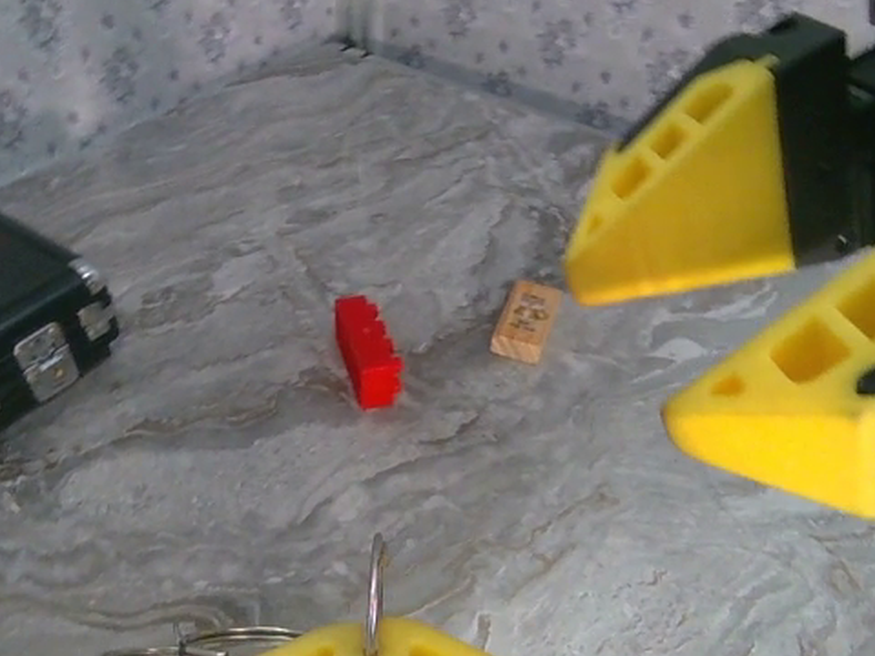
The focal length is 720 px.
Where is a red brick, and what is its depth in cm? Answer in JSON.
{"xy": [365, 347], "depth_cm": 39.8}
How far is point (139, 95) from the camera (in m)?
0.667
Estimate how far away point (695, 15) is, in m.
0.610
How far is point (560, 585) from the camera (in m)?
0.332
